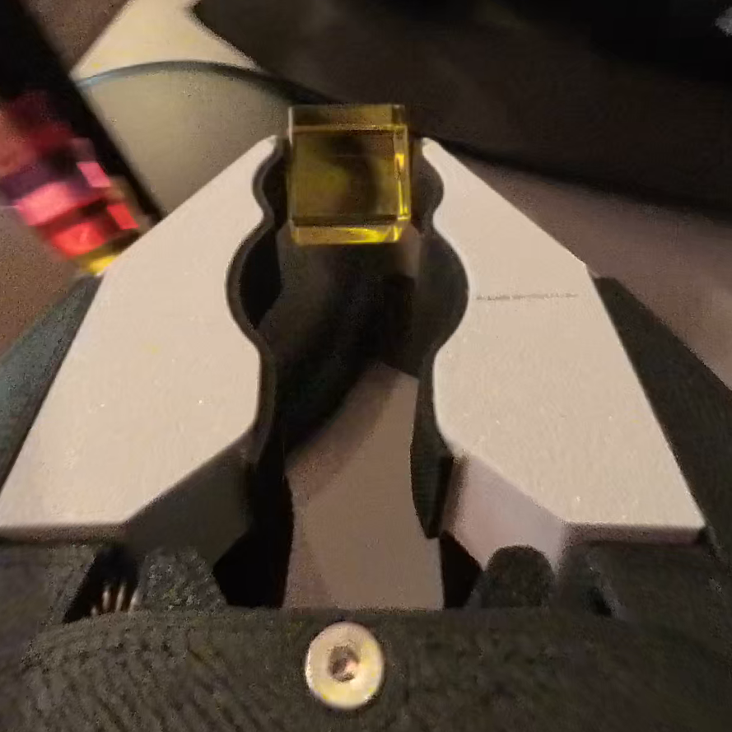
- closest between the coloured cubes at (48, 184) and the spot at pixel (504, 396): spot at pixel (504, 396)
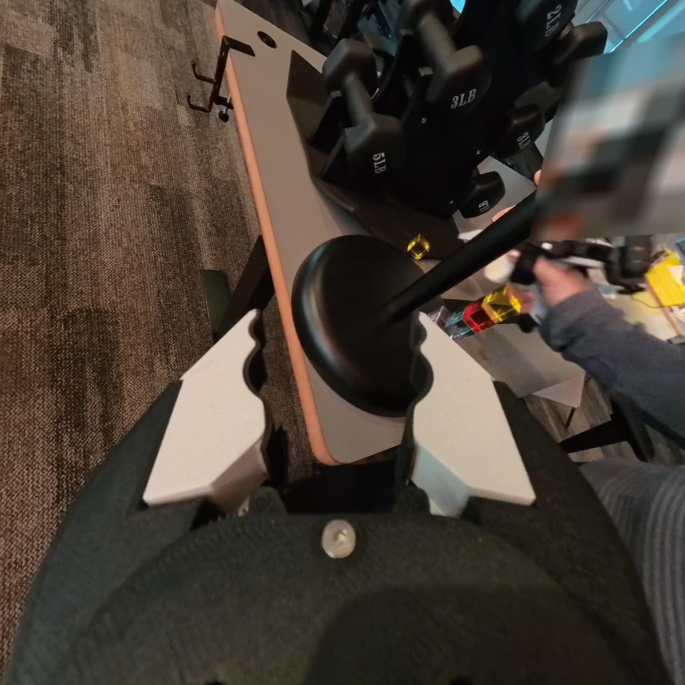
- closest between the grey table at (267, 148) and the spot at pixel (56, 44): grey table at (267, 148)
